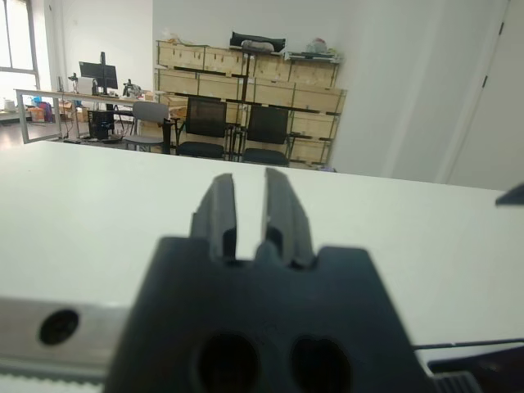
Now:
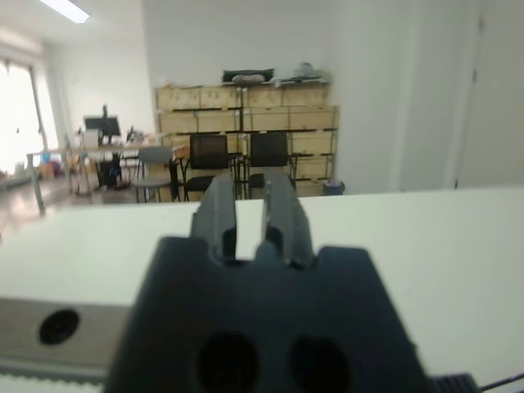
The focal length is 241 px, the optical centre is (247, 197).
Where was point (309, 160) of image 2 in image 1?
[306, 142]
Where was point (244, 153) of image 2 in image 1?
[242, 124]
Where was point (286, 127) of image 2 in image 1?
[288, 104]
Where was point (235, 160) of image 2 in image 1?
[232, 131]
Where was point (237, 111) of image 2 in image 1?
[241, 79]
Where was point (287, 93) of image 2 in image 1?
[295, 68]
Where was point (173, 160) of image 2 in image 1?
[167, 120]
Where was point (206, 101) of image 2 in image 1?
[210, 64]
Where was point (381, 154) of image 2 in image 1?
[379, 146]
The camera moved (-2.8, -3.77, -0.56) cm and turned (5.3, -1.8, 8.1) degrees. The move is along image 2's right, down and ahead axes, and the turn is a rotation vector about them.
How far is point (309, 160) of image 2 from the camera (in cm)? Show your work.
In image 1: (306, 142)
Lens distortion: small
With the camera's turn undone = (306, 142) rotated by (-5.3, 1.8, -8.1) degrees = (306, 156)
Shift in y = 156 − 160 = -4 px, too small to triangulate
Estimated depth ≈ 267.3 cm
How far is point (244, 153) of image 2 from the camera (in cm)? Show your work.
In image 1: (242, 124)
Lens distortion: small
With the camera's turn undone = (242, 124) rotated by (-5.3, 1.8, -8.1) degrees = (241, 149)
Shift in y = 149 − 153 = -4 px, too small to triangulate
Estimated depth ≈ 262.2 cm
